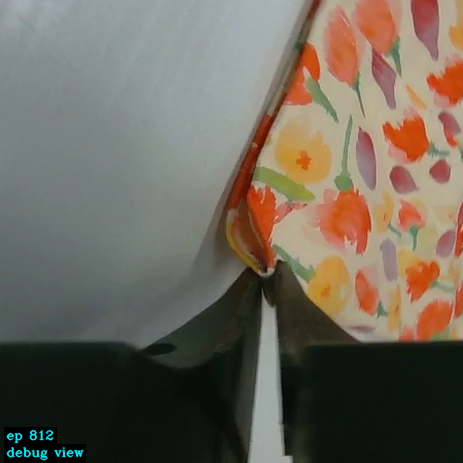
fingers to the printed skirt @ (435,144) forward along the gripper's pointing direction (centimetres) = 9
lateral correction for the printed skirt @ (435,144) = right
